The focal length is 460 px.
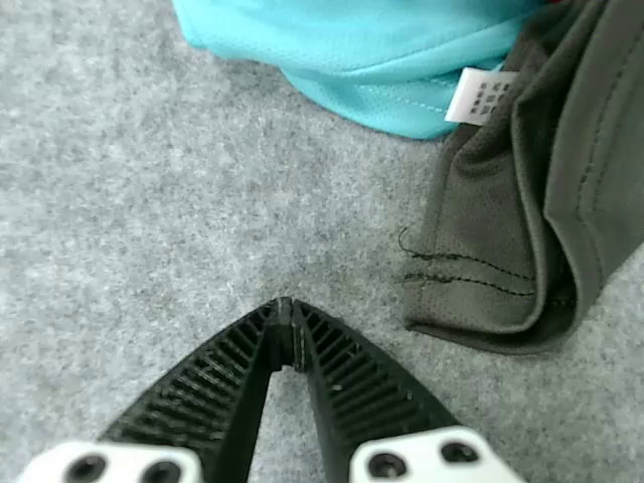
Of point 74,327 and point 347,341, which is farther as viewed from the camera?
point 74,327

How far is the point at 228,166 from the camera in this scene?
0.491 feet

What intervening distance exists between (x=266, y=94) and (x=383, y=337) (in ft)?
0.286

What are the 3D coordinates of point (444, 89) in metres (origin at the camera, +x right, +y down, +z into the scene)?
(0.042, -0.046, 0.142)

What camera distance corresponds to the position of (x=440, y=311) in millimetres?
138

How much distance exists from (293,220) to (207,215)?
0.028m

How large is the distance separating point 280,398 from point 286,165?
0.244 feet

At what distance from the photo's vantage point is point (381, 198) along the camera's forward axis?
0.482 ft

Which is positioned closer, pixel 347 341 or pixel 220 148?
pixel 347 341

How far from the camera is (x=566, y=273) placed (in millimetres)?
137

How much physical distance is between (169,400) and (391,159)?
97 millimetres

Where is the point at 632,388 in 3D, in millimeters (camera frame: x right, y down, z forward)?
(99, 47, 140)

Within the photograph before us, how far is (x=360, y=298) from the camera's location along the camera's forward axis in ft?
0.475

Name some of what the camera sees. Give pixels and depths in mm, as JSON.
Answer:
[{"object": "dark shirt", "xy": [523, 222], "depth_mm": 139}]

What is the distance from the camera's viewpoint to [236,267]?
0.482 ft

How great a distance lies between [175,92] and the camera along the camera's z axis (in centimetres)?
15.2

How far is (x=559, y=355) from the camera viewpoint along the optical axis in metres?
0.142
